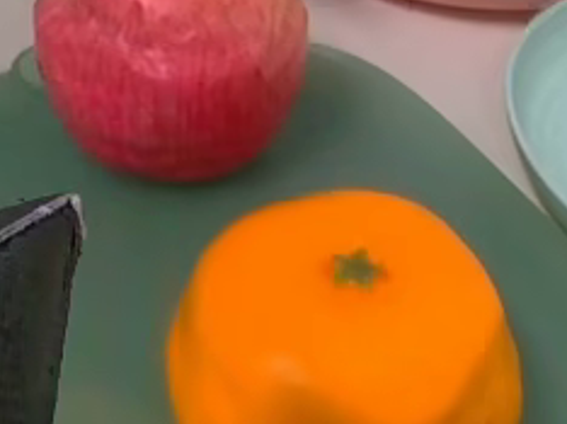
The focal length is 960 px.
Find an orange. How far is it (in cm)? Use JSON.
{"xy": [342, 354], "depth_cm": 18.3}
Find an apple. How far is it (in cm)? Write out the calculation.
Location: (170, 18)
Endpoints: (35, 47), (306, 47)
Span in pixels = 306 - 35 = 271 px
True span: about 7.6 cm
Distance from the camera = focal length * true span / span in pixels = 960 * 7.6 / 271 = 26.9 cm
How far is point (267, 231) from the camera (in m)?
0.200
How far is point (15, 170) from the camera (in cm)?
28.8
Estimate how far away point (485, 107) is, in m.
0.335
